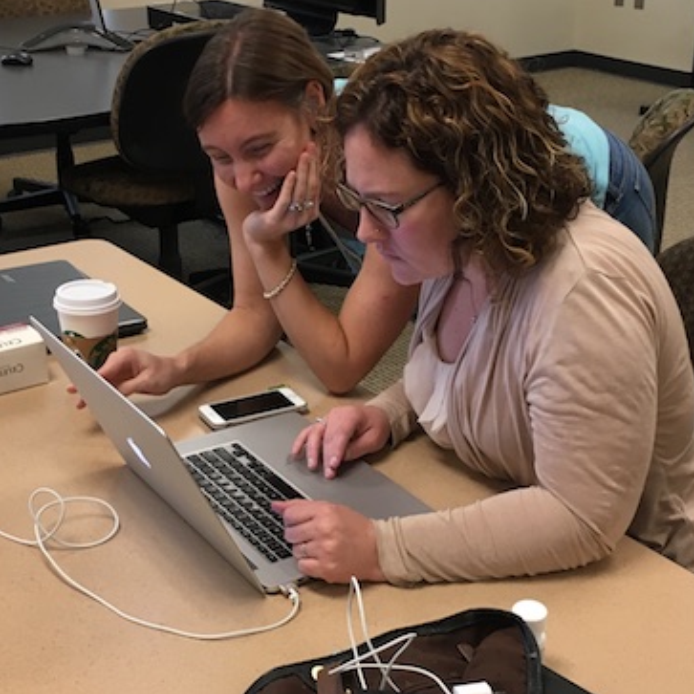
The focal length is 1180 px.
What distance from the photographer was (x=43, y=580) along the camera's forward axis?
1.21 m

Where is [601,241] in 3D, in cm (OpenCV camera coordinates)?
(27, -11, 123)

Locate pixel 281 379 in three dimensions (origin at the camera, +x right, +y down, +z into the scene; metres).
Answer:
(-0.09, 0.05, 1.67)

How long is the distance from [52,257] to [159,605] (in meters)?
1.05

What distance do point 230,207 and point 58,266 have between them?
15.1 inches

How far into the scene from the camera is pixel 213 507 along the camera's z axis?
1222mm

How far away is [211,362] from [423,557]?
56cm

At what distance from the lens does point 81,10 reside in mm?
4404

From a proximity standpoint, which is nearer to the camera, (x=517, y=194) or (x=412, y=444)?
(x=517, y=194)

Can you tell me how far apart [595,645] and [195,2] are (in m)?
3.65

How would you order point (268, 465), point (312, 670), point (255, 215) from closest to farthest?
point (312, 670) < point (268, 465) < point (255, 215)

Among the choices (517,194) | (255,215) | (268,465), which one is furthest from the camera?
(255,215)

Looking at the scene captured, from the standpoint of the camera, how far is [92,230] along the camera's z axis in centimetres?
434

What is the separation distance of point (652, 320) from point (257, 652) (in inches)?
20.6

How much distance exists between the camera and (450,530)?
1.19m

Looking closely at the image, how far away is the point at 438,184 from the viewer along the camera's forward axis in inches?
48.2

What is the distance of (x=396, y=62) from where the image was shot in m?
1.25

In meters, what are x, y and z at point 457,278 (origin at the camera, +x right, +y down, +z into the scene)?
(0.13, -0.08, 1.38)

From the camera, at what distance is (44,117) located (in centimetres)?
292

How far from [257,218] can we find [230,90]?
0.18m

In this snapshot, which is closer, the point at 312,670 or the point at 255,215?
the point at 312,670

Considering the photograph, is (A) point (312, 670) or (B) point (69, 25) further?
(B) point (69, 25)

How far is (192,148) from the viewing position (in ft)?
10.8
